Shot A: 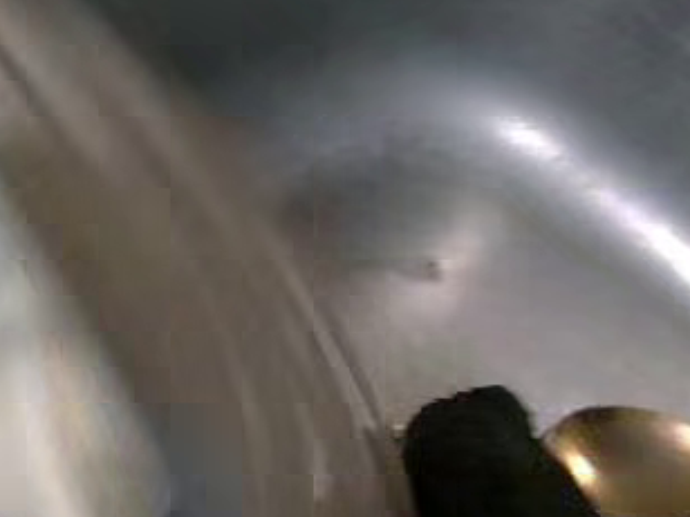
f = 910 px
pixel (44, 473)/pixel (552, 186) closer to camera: Pixel (44, 473).
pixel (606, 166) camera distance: 13 inches.
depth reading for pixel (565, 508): 3 inches.
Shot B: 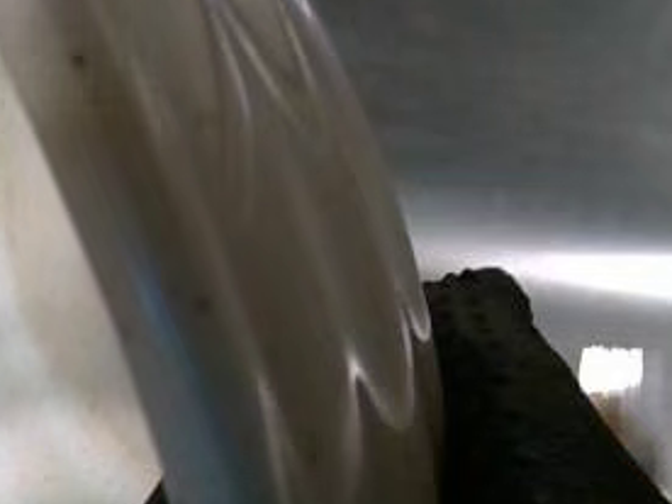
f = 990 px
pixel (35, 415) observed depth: 6 inches.
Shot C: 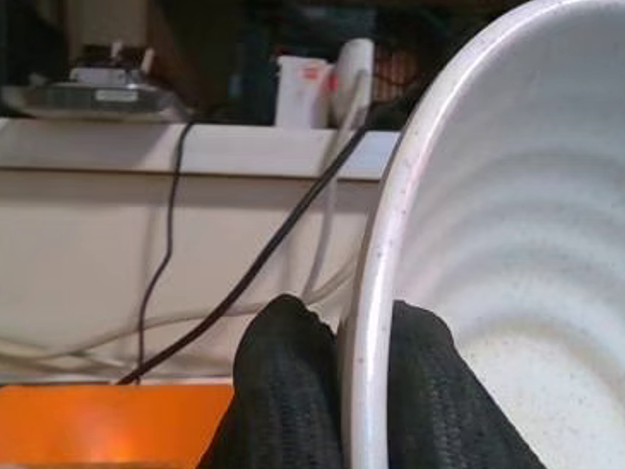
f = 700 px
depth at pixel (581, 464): 6 inches.
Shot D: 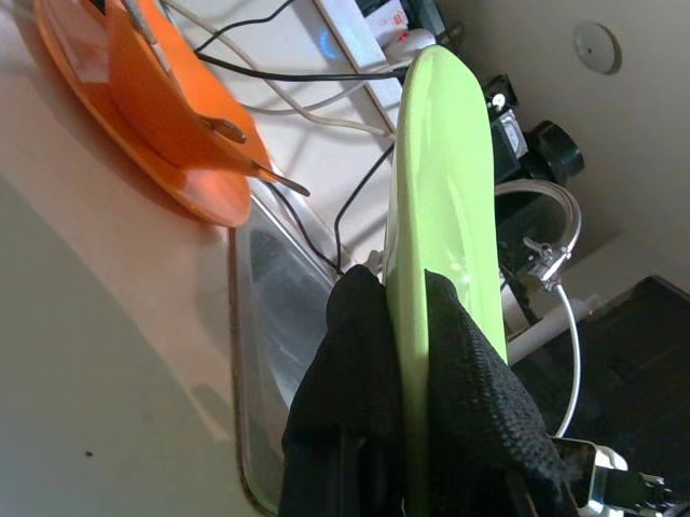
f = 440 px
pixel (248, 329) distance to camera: 12 inches.
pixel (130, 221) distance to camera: 10 inches.
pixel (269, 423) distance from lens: 10 inches.
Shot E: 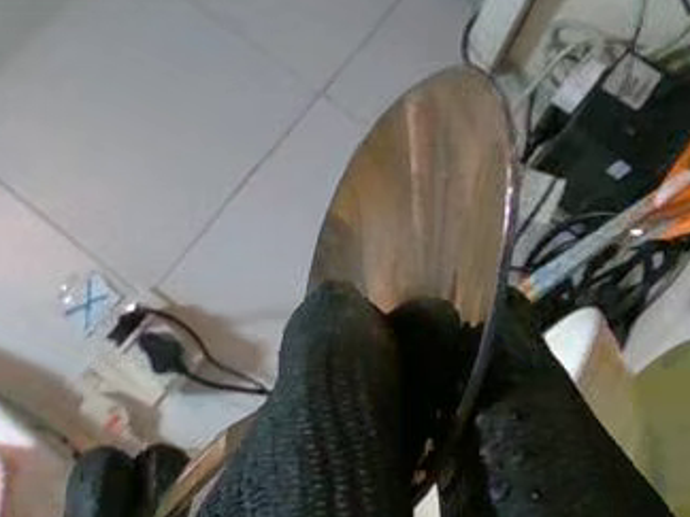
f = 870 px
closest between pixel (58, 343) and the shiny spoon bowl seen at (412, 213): The shiny spoon bowl seen at (412, 213).
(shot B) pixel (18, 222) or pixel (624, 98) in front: Pixel (18, 222).
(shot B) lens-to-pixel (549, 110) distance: 12 inches.
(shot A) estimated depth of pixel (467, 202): 13 inches.
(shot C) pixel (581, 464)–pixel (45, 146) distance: 19 inches.
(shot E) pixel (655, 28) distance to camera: 28 inches.
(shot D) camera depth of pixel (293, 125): 23 inches.
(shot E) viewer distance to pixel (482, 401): 3 inches.
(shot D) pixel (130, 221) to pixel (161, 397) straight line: 4 inches.
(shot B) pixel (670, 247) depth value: 13 inches.
